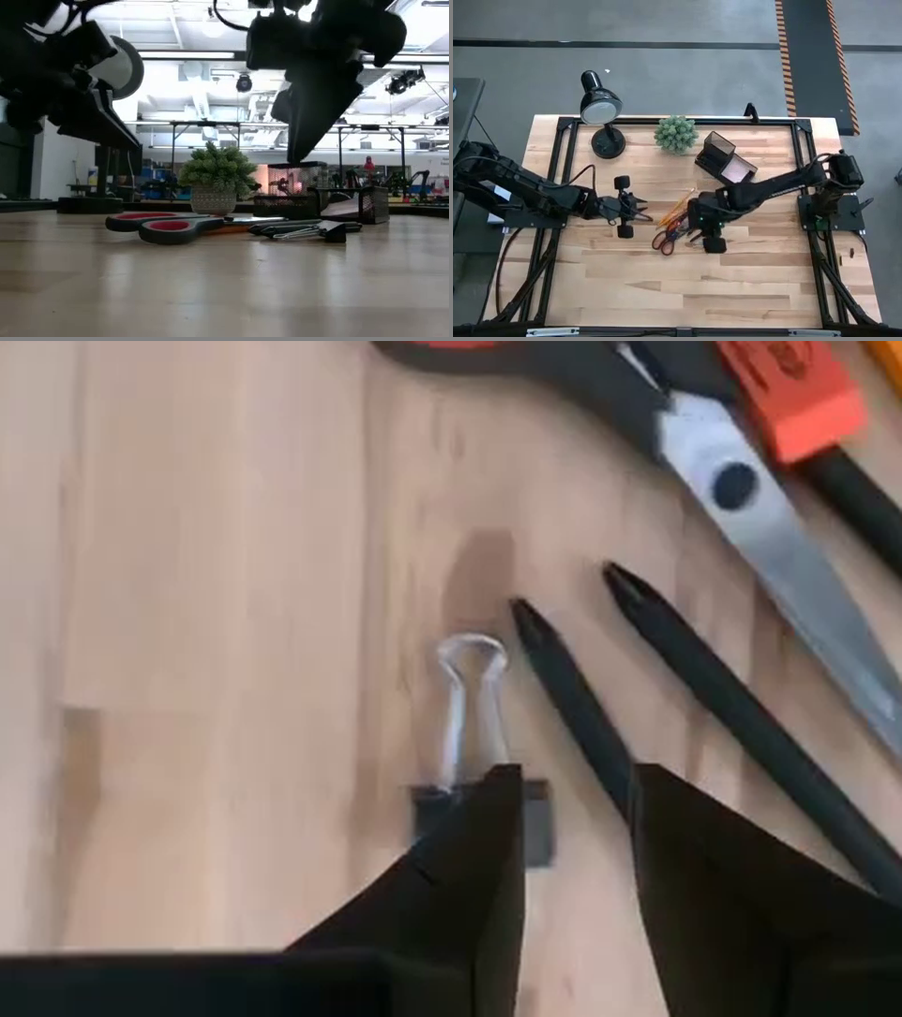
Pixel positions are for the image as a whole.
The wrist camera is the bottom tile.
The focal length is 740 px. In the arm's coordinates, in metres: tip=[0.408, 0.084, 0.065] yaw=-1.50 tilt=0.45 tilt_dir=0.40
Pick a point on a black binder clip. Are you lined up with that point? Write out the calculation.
Black binder clip: pixel (473, 747)
Spot straight below the gripper: (605, 766)
Offset right in the picture ≈ -0.032 m
Offset up in the picture ≈ 0.004 m
Picture right, in the arm's axes = (cos(yaw), sin(yaw)) = (cos(-1.50), sin(-1.50)) = (0.071, -0.997)
Picture up, in the arm's axes = (-sin(yaw), cos(yaw)) = (0.997, 0.071)
Move = offset right × picture right + offset up × picture up = -0.032 × (0.071, -0.997) + 0.004 × (0.997, 0.071) = (0.002, 0.032) m
Target = tip + move = (0.408, 0.084) + (0.002, 0.032) = (0.410, 0.116) m
Distance to move = √(0.002² + 0.032²) = 0.032 m
Lined up (within 0.02 m)? 0.032 ≥ 0.02, so no
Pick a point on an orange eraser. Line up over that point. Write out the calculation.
Orange eraser: pixel (773, 349)
Spot straight below the gripper: (605, 766)
Offset right in the picture ≈ 0.037 m
Offset up in the picture ≈ 0.091 m
Picture right, in the arm's axes = (cos(yaw), sin(yaw)) = (cos(-1.50), sin(-1.50)) = (0.071, -0.997)
Picture up, in the arm's axes = (-sin(yaw), cos(yaw)) = (0.997, 0.071)
Move = offset right × picture right + offset up × picture up = 0.037 × (0.071, -0.997) + 0.091 × (0.997, 0.071) = (0.093, -0.030) m
Target = tip + move = (0.408, 0.084) + (0.093, -0.030) = (0.501, 0.054) m
Distance to move = √(0.093² + (-0.030)²) = 0.098 m
Lined up already (within 0.02 m)? 0.098 ≥ 0.02, so no
